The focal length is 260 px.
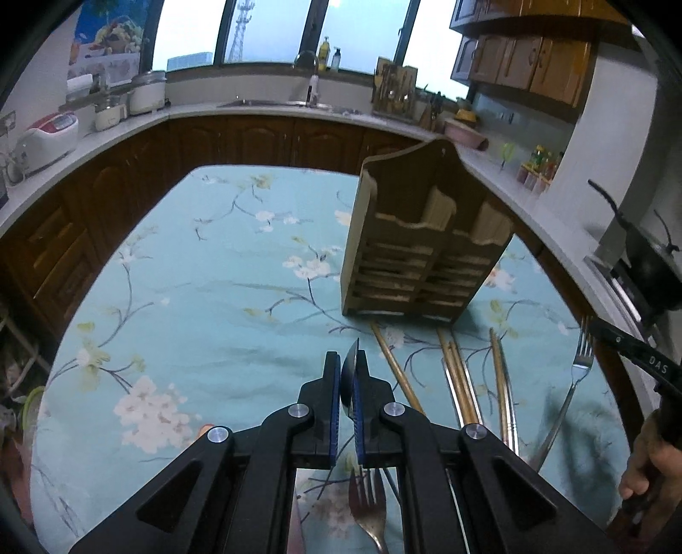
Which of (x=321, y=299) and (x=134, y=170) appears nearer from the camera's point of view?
(x=321, y=299)

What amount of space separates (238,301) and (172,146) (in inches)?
61.32

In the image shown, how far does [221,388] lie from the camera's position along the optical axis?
211mm

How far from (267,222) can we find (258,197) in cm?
9.1

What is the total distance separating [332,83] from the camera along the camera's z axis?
1597 millimetres

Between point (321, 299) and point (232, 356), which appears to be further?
point (321, 299)

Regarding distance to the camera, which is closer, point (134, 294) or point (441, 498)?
point (441, 498)

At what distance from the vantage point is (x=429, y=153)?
22.8 cm

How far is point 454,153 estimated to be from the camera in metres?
0.226

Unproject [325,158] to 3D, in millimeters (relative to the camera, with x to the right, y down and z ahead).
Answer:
(-85, -744, 1382)

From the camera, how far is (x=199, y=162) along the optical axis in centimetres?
130.8

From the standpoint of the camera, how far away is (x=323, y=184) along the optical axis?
1.800 ft

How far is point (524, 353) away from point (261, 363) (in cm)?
32.2

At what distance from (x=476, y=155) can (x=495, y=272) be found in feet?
4.099

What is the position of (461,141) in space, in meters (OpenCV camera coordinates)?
(0.861, -1.066, 1.556)

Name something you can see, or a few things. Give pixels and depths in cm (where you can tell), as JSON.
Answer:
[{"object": "silver metal spoon", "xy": [351, 362]}, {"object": "teal floral tablecloth", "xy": [205, 299], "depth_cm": 27.8}, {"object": "silver metal fork", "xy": [573, 385]}, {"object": "slatted wooden utensil holder", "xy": [419, 250], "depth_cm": 24.4}]

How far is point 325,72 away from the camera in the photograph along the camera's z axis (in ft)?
5.018

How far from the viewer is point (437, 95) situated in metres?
1.633
